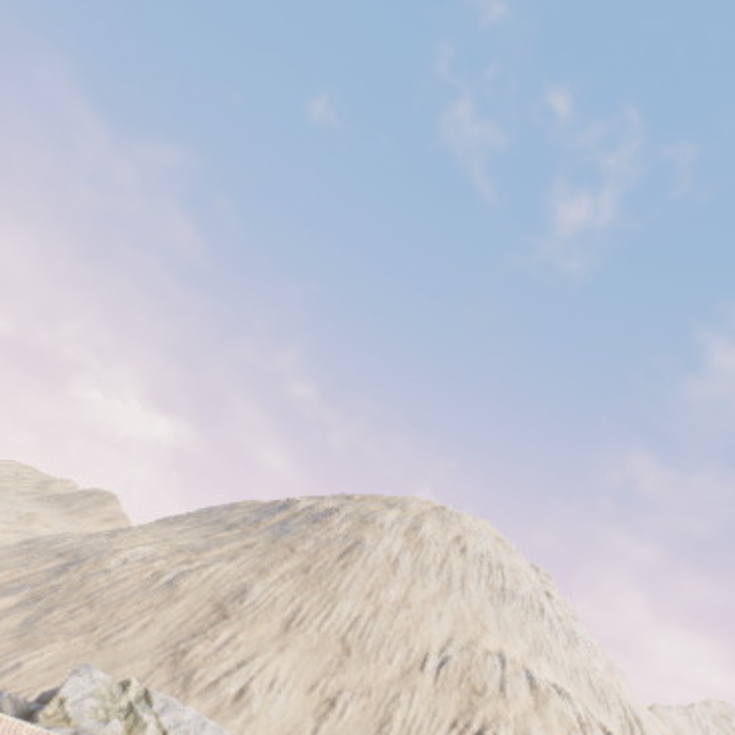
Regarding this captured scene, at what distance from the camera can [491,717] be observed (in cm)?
5319

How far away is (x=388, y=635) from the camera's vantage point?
64.7m

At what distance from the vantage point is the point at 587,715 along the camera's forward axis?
2341 inches

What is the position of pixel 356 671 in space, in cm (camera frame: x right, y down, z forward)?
(-89, 2949, 5778)

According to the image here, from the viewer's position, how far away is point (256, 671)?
54.3m

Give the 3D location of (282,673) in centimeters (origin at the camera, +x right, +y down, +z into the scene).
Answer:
(-736, 2791, 5504)

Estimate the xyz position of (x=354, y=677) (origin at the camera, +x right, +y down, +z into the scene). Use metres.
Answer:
(-1.06, 29.56, 56.78)

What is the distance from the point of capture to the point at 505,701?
56747 millimetres

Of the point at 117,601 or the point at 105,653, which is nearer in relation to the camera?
the point at 105,653

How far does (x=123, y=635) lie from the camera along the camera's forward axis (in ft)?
193

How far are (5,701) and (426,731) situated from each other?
32.5 metres

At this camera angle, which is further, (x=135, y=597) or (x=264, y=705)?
(x=135, y=597)

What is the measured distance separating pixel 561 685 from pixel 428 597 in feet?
60.3

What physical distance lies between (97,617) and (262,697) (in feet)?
66.0

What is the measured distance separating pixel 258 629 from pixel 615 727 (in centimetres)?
4237

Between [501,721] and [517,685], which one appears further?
[517,685]

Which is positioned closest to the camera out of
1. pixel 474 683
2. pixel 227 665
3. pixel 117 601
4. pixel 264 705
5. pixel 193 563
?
pixel 264 705

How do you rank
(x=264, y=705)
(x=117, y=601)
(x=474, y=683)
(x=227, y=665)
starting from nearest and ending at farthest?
(x=264, y=705)
(x=227, y=665)
(x=474, y=683)
(x=117, y=601)

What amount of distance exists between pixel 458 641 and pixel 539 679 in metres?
9.73

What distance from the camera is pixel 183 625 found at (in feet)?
202

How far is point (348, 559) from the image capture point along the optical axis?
77877mm

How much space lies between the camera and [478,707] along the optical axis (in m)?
55.0

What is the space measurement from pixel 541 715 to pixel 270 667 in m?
25.8
